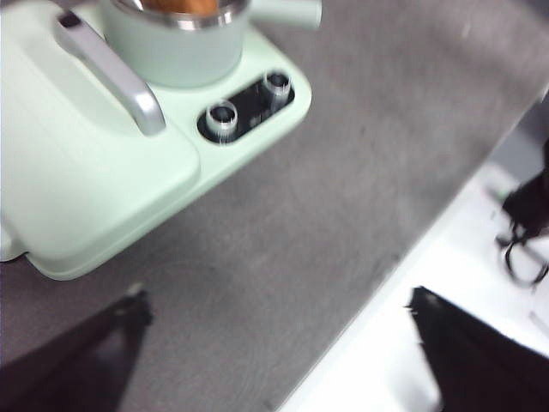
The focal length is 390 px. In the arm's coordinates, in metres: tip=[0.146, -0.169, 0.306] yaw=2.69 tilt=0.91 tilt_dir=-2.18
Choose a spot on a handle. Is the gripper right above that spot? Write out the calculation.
Handle: at (77, 38)
Going straight down, the gripper lands at: (225, 391)
Offset right in the image: about -0.156 m
Offset up in the image: about 0.269 m
Image right, in the arm's axes = (cos(yaw), sin(yaw)) = (cos(2.69), sin(2.69)) = (-0.900, 0.436)
Image up, in the arm's axes = (-sin(yaw), cos(yaw)) = (-0.436, -0.900)
Move = offset right * image right + offset up * image up = -0.156 * (-0.900, 0.436) + 0.269 * (-0.436, -0.900) = (0.023, -0.310) m
Target = tip + move = (0.146, -0.169) + (0.023, -0.310) = (0.169, -0.479) m
Distance to move = sqrt(0.023^2 + (-0.310)^2) = 0.311 m
Lined up (within 0.02 m)? 0.311 >= 0.02, so no
